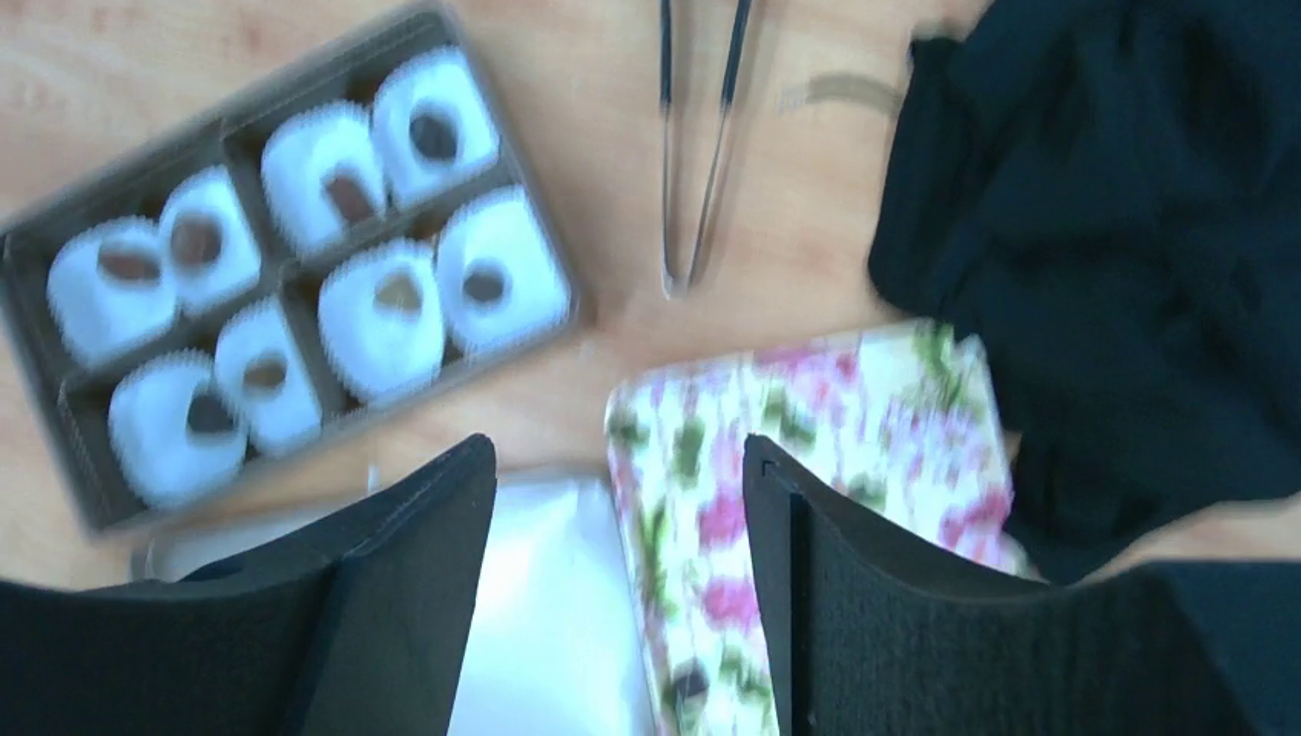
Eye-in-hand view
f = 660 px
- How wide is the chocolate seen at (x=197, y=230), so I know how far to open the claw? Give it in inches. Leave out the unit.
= 1.2
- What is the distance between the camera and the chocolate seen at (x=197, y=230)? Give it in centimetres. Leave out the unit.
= 41.7
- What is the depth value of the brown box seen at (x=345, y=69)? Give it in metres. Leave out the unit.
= 0.380
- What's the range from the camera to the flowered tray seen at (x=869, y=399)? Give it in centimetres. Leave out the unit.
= 37.7
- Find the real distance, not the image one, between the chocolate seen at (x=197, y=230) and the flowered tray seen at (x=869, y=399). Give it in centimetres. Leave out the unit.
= 42.9
